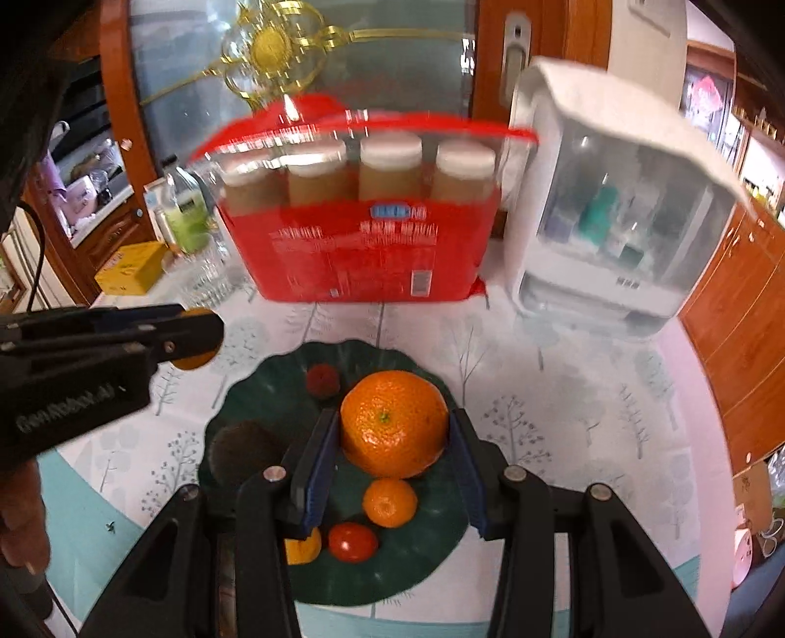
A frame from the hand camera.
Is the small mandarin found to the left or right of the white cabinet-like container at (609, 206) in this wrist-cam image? left
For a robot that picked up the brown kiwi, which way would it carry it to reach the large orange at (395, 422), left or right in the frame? right
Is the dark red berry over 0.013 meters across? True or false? true
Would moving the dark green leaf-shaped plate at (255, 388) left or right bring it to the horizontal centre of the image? right
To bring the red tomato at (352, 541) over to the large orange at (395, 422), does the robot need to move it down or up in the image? up
